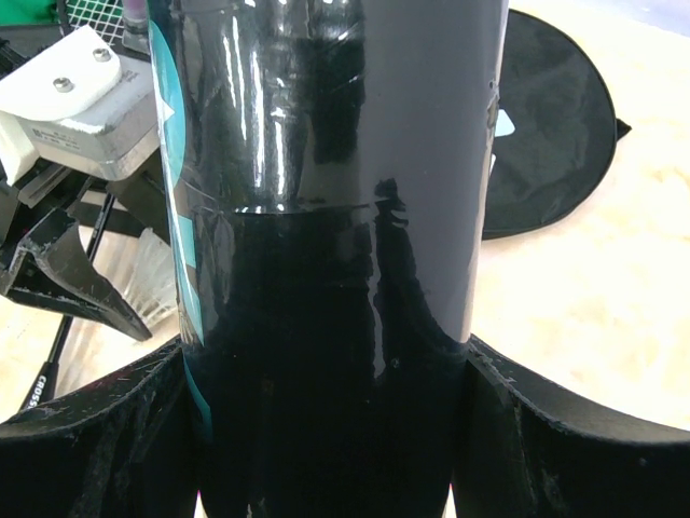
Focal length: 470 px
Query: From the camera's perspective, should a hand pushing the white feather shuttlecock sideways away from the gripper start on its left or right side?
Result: Right.
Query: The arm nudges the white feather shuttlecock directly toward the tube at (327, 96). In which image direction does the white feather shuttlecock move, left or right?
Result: Right.
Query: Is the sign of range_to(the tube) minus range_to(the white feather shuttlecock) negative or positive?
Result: Negative.
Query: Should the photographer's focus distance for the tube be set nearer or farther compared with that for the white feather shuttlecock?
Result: Nearer.
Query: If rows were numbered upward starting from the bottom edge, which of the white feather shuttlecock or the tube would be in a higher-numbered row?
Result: The tube.
